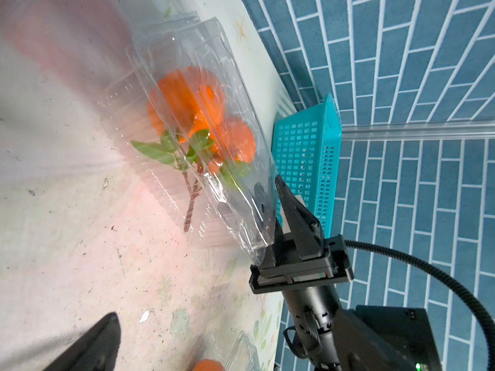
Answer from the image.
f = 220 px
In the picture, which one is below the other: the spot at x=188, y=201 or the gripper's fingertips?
the gripper's fingertips
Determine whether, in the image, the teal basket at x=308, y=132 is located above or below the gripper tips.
above
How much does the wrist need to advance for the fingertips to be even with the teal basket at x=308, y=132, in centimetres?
around 34.2 centimetres
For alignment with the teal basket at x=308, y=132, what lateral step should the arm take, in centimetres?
15.1 centimetres to the right
